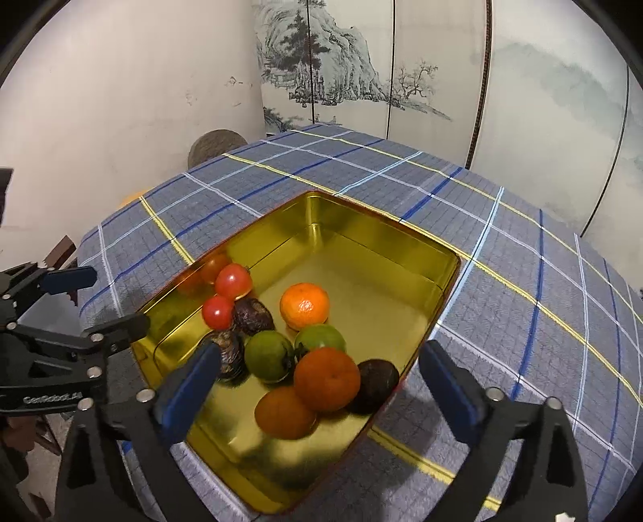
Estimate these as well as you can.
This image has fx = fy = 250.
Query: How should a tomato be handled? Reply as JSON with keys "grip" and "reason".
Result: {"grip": "gentle, with light even pressure", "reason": "its soft skin could split or bruise"}
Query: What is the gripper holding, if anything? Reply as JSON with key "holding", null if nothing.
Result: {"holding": null}
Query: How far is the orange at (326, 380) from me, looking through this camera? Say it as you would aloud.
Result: five inches
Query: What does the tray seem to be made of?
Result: It seems to be made of shiny, gold-coloured metal.
